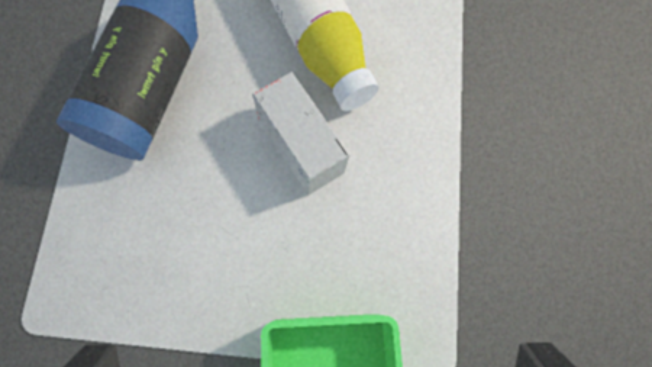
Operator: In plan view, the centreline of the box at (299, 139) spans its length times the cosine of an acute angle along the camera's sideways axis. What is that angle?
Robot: 57 deg.
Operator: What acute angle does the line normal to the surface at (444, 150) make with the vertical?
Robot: 0 deg.
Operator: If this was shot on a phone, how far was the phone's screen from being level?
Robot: 17 deg.
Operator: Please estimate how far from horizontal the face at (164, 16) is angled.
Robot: 35 deg.
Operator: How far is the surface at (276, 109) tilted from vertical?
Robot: 89 deg.
